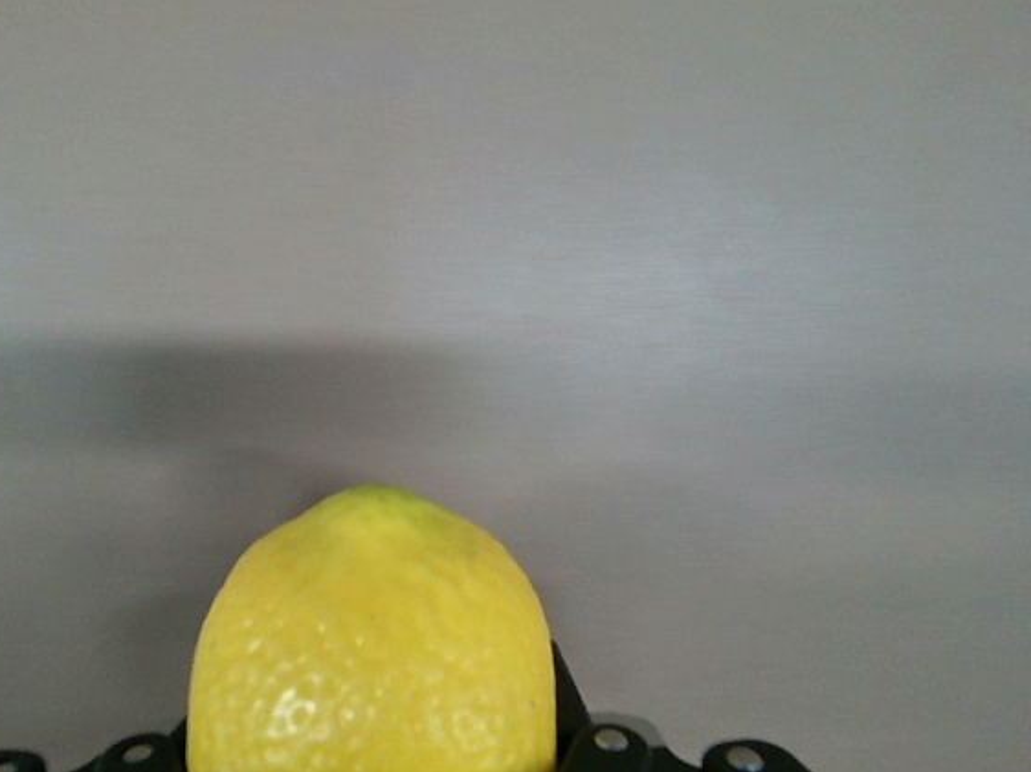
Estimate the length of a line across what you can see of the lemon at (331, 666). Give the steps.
True size ~ 5.7 cm
Opposite edges: (193, 666), (551, 666)
Size in the image = 551 - 193 = 358 px
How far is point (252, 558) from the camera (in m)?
0.123
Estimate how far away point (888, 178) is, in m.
0.196
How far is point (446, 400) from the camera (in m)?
0.200
